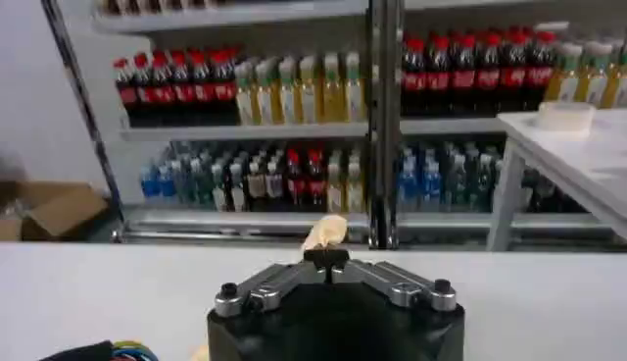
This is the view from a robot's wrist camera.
At what distance from the camera does the point at (326, 25) appear?
A: 191.0 centimeters
B: 455.8 centimeters
C: 123.6 centimeters
D: 295.0 centimeters

C

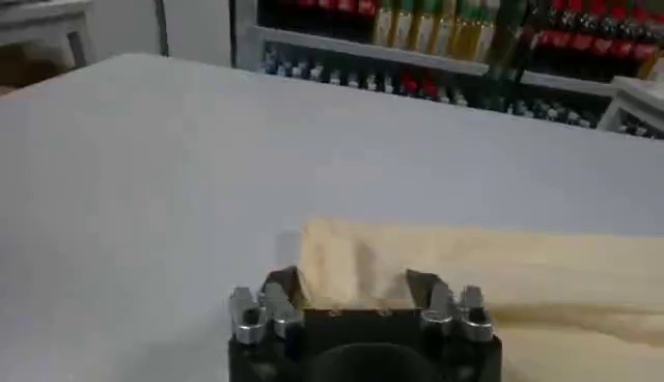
At what distance from the camera does the shirt at (498, 270) appear?
A: 44.6 centimeters
B: 26.2 centimeters

B

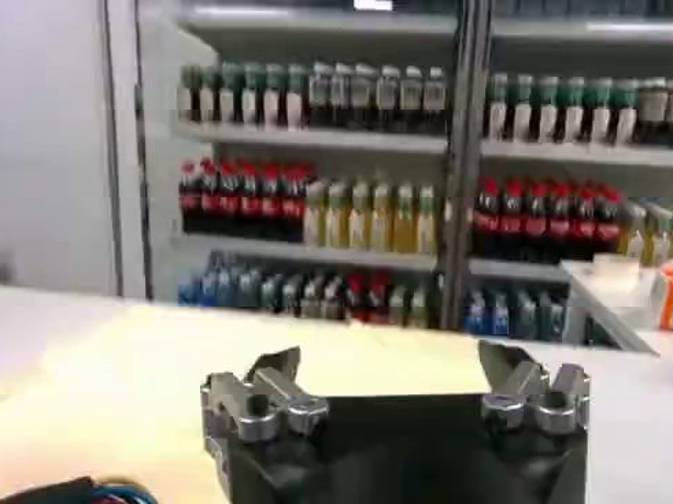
At what distance from the camera does the cream fabric at (141, 384) appear?
A: 104.0 centimeters
B: 50.9 centimeters
C: 72.7 centimeters

B

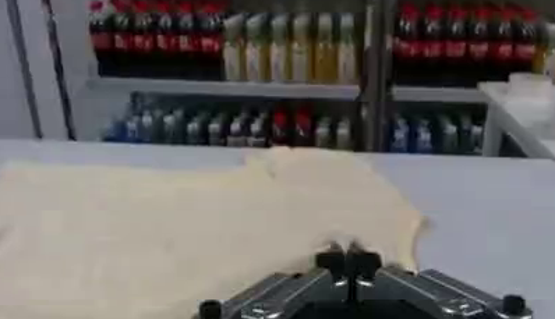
At what distance from the camera does the point at (17, 94) appear?
A: 158.9 centimeters
B: 355.0 centimeters
C: 237.5 centimeters

C

